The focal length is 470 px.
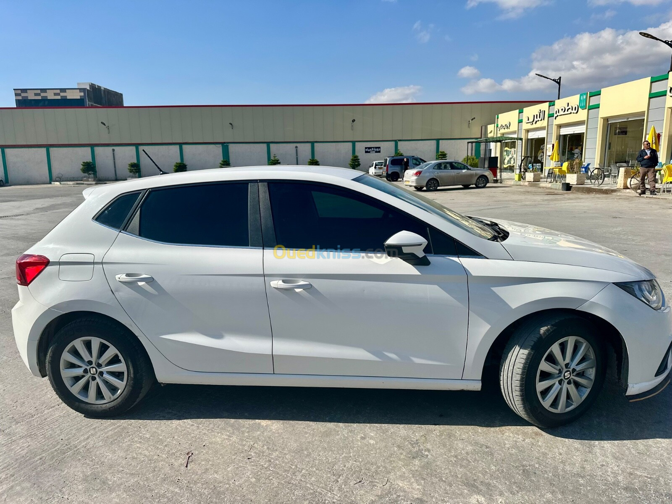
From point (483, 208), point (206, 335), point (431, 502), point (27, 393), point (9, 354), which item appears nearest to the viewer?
point (431, 502)

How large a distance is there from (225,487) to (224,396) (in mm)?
1041

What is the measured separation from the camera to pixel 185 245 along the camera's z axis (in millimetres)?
3029

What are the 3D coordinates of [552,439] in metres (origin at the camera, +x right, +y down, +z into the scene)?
(1.33, 1.15, 2.87)

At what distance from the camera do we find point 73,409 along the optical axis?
10.6 ft

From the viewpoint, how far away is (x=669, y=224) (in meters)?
11.0

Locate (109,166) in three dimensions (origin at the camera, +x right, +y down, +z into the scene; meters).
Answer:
(-22.49, -8.50, 46.53)

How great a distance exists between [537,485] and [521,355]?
696mm

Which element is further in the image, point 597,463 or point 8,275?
point 8,275

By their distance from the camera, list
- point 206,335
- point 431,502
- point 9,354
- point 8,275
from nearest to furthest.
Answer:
point 431,502
point 206,335
point 9,354
point 8,275

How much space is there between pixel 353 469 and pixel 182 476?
953 mm

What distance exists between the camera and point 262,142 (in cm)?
4616

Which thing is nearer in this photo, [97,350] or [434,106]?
[97,350]

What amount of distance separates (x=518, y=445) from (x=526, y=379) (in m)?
0.40

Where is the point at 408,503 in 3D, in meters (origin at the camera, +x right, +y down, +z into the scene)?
(0.37, 1.27, 2.36)

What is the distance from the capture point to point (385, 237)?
9.66 ft

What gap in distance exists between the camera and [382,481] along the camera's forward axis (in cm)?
252

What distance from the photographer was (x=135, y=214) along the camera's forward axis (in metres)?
3.15

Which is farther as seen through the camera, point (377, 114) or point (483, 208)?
point (377, 114)

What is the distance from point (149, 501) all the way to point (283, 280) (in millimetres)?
1364

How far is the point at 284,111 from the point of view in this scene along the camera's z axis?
45.6 m

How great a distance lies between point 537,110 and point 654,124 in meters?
11.6

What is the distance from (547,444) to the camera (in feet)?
9.22
